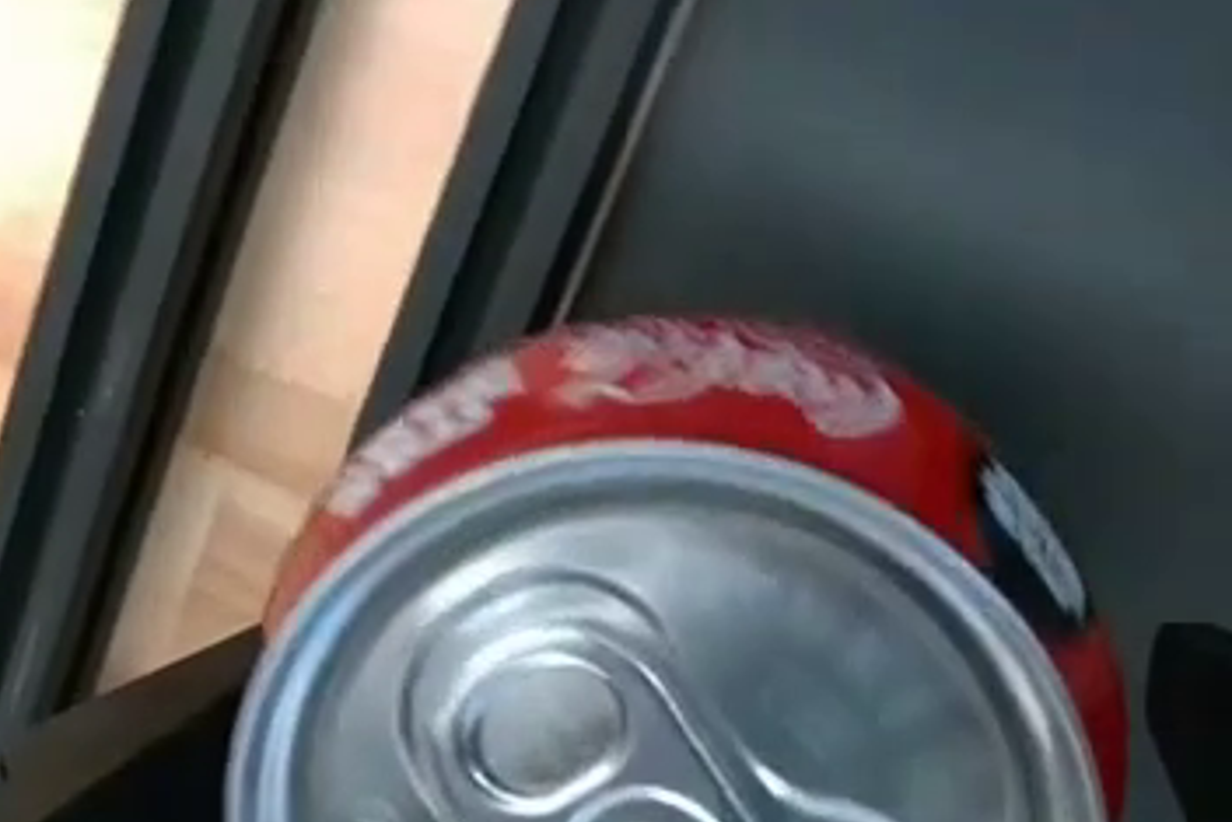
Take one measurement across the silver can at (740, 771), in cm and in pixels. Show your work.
Actual span: about 5.5 cm
Edges: (232, 771), (1093, 771)
Apparent span = 1093 - 232 = 861 px
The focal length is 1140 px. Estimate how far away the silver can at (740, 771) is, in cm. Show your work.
Depth = focal length * actual span / apparent span = 1140 * 5.5 / 861 = 7.3 cm
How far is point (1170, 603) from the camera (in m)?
0.189
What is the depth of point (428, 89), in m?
0.184
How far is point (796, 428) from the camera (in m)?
0.072
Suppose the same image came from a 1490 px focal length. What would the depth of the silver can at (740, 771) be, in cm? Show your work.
Depth = focal length * actual span / apparent span = 1490 * 5.5 / 861 = 9.5 cm
